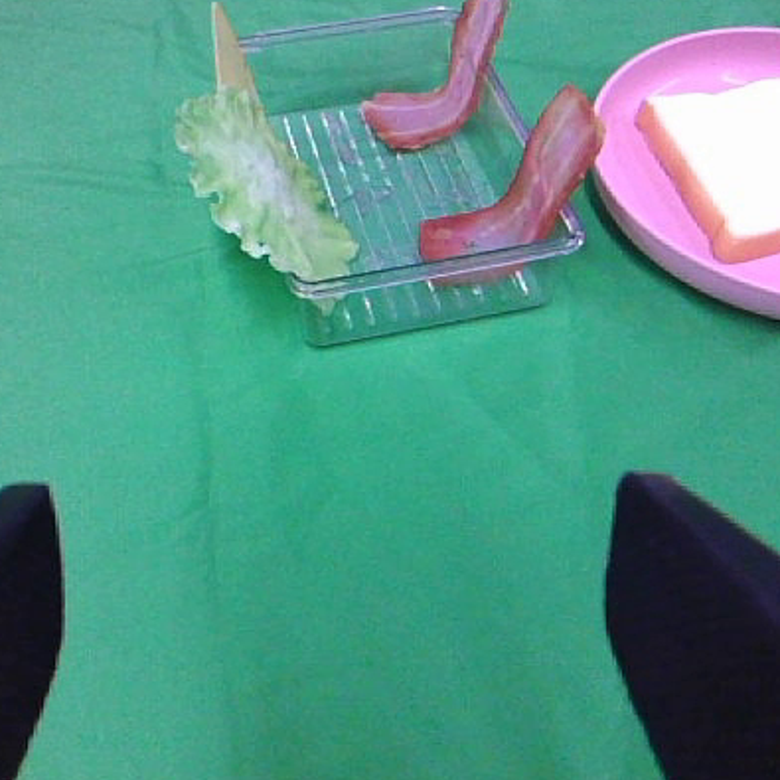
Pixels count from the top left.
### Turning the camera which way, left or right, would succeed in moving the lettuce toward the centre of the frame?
left

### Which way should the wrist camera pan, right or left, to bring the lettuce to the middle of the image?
left

